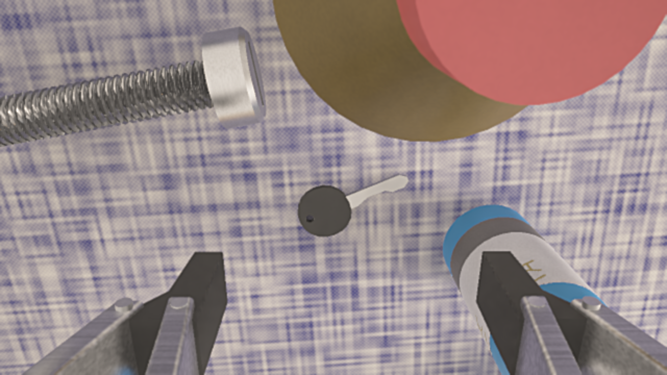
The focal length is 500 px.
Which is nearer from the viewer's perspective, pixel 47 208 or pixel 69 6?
pixel 69 6

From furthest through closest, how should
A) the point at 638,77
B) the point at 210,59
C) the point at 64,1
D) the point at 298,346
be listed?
the point at 298,346
the point at 638,77
the point at 64,1
the point at 210,59

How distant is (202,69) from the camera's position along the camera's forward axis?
0.636 feet

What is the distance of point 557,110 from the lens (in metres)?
0.231

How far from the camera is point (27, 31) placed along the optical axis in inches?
8.21

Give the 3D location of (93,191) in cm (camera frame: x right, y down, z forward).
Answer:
(-11.2, 0.2, 23.5)

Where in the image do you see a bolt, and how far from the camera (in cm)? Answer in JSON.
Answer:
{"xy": [145, 94], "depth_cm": 19.3}

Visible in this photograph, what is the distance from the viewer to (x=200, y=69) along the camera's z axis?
19.4 cm

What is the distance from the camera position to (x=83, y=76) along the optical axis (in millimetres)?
216

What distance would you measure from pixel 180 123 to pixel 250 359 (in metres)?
0.134

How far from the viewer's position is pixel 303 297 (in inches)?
10.29

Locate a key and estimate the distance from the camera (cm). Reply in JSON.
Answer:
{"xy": [339, 205], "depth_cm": 24.0}

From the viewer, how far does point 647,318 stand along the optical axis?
276 mm

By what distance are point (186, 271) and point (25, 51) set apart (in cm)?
12.9

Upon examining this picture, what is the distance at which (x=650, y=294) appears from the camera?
0.271 meters

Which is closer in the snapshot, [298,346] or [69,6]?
[69,6]

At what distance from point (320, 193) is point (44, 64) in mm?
131

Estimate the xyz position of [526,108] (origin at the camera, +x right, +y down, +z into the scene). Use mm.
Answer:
(88, -36, 230)

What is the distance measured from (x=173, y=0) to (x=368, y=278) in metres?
0.158
